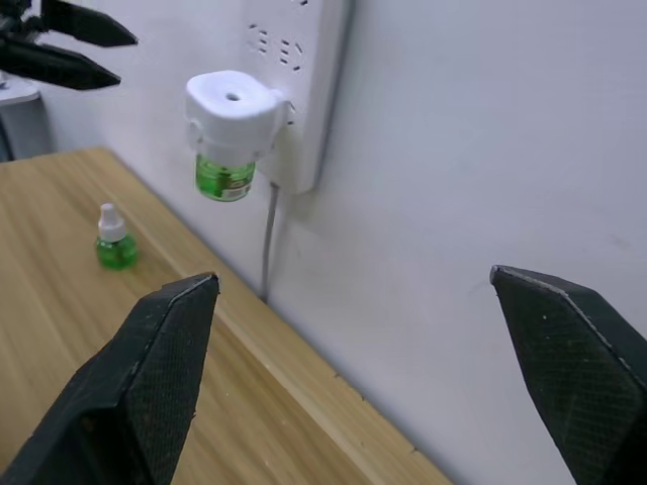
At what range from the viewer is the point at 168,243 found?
52.6 centimetres

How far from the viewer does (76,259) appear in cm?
48.2

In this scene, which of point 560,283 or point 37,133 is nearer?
point 560,283

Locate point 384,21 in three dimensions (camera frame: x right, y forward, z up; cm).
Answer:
(4.2, 26.3, 14.6)

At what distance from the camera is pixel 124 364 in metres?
0.062

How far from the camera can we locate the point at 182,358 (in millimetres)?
77

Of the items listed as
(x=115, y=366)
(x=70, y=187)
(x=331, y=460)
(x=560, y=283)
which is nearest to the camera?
(x=115, y=366)

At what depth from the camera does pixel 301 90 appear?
0.293m

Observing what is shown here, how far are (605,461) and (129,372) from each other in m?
0.077

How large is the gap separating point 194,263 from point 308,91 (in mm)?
295

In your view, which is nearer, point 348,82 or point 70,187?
point 348,82

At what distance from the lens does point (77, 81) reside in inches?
11.05

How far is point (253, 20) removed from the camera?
294 mm

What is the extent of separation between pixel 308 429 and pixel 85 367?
0.333 meters

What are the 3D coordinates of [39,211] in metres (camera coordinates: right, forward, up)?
(-0.399, 0.551, 0.039)

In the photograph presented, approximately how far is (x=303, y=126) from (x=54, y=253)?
380 mm

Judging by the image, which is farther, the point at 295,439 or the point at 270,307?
the point at 270,307

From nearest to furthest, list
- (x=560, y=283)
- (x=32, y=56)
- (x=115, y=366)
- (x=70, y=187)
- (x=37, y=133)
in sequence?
(x=115, y=366) < (x=560, y=283) < (x=32, y=56) < (x=70, y=187) < (x=37, y=133)

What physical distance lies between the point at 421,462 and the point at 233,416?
6.86 inches

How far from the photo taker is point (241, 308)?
1.487 ft

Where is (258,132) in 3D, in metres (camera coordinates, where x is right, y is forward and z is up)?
(-0.046, 0.284, 0.076)

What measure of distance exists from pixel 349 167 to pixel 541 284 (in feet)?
0.848

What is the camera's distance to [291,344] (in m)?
0.428
